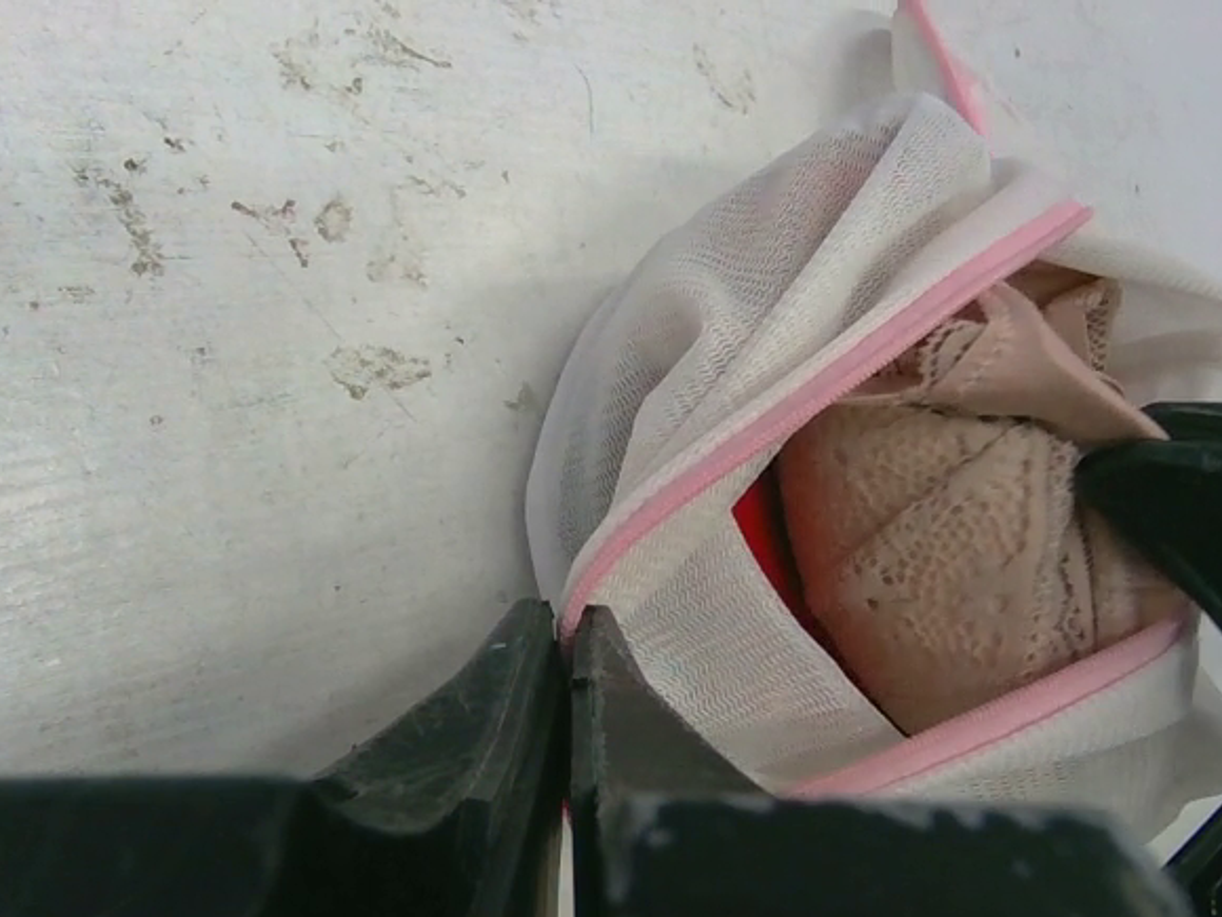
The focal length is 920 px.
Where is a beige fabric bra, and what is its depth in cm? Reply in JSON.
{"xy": [972, 580], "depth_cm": 15.4}
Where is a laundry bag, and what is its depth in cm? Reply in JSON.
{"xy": [822, 272], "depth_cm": 14.3}
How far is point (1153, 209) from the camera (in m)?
0.449
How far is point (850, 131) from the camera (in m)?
0.159
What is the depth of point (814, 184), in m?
0.154
